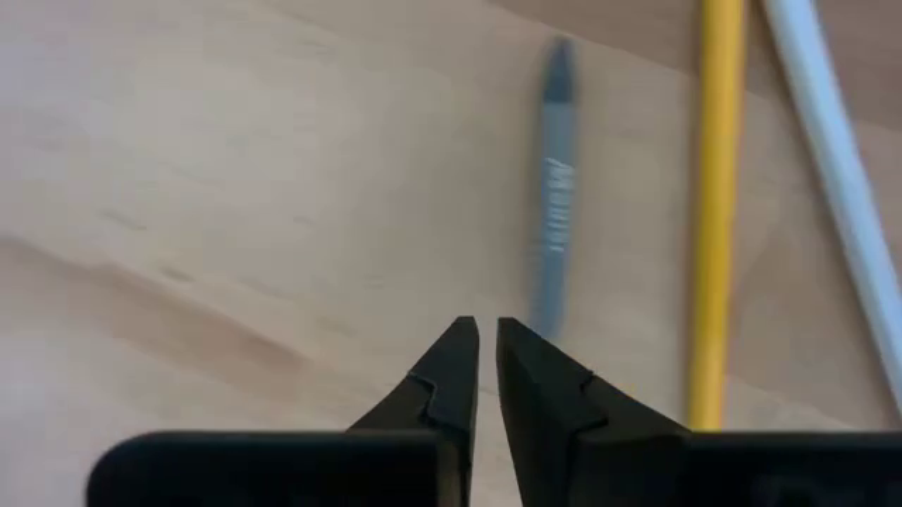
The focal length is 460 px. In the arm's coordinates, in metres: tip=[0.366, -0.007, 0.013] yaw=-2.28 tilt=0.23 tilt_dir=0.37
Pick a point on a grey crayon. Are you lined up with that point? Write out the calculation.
Grey crayon: at (554, 224)
Going straight down, the gripper lands at: (499, 305)
Offset right in the image ≈ 0.013 m
Offset up in the image ≈ 0.023 m
Image right, in the arm's axes = (cos(yaw), sin(yaw)) = (cos(-2.28), sin(-2.28)) = (-0.651, -0.759)
Image up, in the arm's axes = (-sin(yaw), cos(yaw)) = (0.759, -0.651)
Move = offset right · image right + offset up · image up = 0.013 · (-0.651, -0.759) + 0.023 · (0.759, -0.651) = (0.009, -0.025) m
Goal = tip + move = (0.366, -0.007) + (0.009, -0.025) = (0.375, -0.032) m
Length of the move = √(0.009² + (-0.025)²) = 0.027 m
Lined up (within 0.02 m)? 0.027 ≥ 0.02, so no
